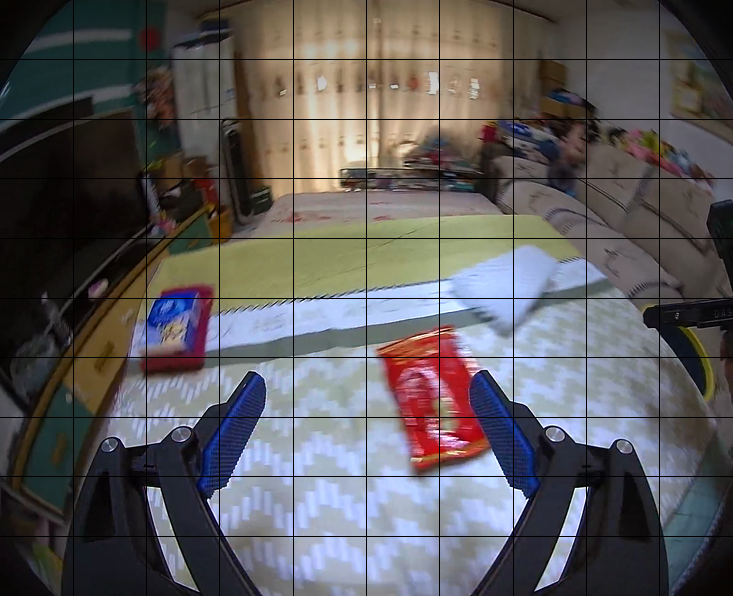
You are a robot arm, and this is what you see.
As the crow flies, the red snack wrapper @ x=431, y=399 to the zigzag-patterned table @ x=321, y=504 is 0.10 m.
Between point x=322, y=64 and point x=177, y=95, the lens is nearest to point x=177, y=95.
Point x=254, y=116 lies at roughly 2.06 m from the camera.
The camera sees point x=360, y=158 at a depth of 2.47 m.
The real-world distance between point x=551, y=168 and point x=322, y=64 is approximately 2.12 m.
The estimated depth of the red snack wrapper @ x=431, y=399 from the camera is 0.17 m.
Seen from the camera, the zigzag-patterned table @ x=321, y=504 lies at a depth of 0.13 m.
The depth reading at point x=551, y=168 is 1.60 m.
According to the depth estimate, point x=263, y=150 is 2.28 m from the camera.
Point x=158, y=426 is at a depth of 0.16 m.
